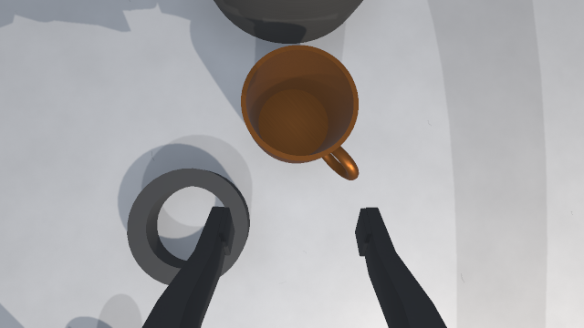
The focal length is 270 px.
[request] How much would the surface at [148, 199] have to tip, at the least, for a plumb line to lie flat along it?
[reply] Roughly 90°
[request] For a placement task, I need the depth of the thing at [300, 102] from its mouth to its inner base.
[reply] Roughly 7.6 cm
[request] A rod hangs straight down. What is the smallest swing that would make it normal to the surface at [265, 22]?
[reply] Roughly 81°
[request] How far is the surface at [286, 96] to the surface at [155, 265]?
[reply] Roughly 20.8 cm
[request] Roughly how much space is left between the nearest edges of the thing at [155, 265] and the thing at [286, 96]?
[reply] Roughly 4.5 cm
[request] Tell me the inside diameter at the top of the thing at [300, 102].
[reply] Roughly 8.5 cm
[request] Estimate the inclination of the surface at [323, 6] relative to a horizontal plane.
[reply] Roughly 83°
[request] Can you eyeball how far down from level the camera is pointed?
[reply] Roughly 84°
